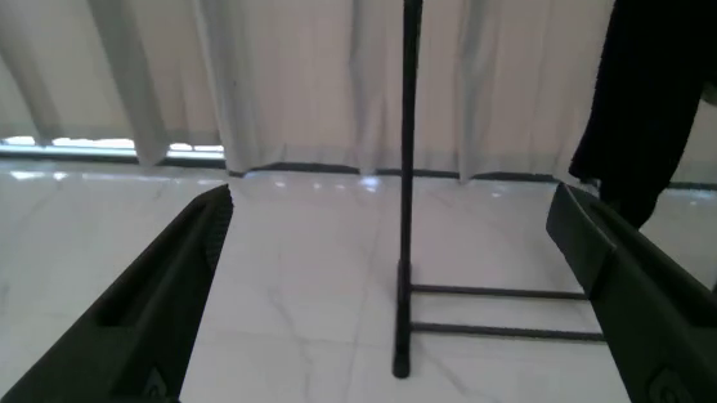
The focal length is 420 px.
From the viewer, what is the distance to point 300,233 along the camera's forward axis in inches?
56.09

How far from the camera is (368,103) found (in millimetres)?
1659

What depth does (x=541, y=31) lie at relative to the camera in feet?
4.85

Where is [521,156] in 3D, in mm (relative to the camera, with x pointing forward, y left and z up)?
(1699, -666, 182)

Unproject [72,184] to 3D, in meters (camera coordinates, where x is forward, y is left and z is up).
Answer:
(1.721, 1.180, 0.069)

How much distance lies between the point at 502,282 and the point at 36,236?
1.54 metres

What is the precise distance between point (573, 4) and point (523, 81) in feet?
0.95

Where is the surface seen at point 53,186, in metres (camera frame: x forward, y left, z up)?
(1.724, 1.264, 0.064)

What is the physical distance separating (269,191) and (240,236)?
0.29 m

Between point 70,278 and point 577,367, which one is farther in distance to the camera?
point 70,278

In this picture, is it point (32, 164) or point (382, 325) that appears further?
point (32, 164)

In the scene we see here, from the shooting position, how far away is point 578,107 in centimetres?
157.0

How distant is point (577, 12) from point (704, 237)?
86.4 centimetres

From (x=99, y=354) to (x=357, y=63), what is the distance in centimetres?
156.6

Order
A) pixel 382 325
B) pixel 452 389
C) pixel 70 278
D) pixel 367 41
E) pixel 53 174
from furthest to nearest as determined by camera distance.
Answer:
pixel 53 174
pixel 367 41
pixel 70 278
pixel 382 325
pixel 452 389

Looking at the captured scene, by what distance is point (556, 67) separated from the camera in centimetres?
153.1

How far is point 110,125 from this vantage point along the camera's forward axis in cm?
188.3

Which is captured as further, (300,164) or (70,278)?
(300,164)

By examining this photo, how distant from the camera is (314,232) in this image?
1.43 metres

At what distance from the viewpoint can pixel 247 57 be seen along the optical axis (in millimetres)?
1630

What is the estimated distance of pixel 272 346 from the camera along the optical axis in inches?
39.47

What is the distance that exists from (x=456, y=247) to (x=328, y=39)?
892 millimetres

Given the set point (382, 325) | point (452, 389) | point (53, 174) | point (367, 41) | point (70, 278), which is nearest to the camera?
point (452, 389)
